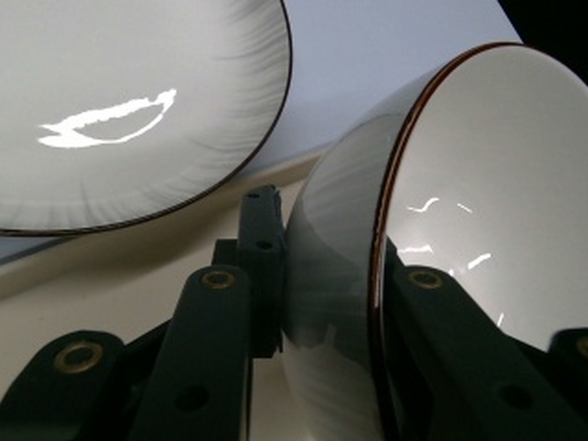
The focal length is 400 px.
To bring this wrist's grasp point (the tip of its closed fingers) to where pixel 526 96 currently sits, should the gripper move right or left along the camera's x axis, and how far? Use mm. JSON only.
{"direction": "right", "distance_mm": 61}

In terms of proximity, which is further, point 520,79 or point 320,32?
point 320,32

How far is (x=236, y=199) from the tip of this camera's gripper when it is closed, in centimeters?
5.7

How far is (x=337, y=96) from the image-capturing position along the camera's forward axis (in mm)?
217

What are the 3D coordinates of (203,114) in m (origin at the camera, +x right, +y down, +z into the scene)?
(-0.037, -0.043, 0.162)

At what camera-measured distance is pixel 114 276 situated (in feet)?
0.44

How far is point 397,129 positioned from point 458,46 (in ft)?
0.87

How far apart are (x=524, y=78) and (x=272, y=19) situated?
4.28 inches

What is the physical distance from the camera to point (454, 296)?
0.221 ft

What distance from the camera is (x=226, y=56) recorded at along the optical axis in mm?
176

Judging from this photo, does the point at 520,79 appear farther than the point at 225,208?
No

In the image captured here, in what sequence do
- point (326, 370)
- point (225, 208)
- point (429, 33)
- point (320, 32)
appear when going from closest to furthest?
point (326, 370) → point (225, 208) → point (320, 32) → point (429, 33)

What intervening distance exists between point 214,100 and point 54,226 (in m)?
0.08

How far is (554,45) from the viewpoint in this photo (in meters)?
0.36

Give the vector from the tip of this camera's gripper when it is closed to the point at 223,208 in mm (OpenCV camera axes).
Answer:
(-32, -7, 48)

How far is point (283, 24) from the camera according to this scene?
0.17m

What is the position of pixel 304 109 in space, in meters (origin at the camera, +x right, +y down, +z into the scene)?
(0.005, -0.056, 0.202)

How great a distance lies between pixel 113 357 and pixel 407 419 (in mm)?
46

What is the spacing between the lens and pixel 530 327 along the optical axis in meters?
0.17

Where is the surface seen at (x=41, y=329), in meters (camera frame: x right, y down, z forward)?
(-0.079, 0.034, 0.119)

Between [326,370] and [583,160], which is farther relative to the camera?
[583,160]

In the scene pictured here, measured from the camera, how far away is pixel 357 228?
0.07m

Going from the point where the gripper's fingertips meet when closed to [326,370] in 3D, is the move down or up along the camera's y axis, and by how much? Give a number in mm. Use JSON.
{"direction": "down", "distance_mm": 26}

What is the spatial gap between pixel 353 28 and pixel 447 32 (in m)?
0.09

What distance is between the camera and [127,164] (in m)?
0.14

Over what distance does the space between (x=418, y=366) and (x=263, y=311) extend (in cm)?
2.9

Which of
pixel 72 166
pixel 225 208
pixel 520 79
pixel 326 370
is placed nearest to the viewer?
pixel 326 370
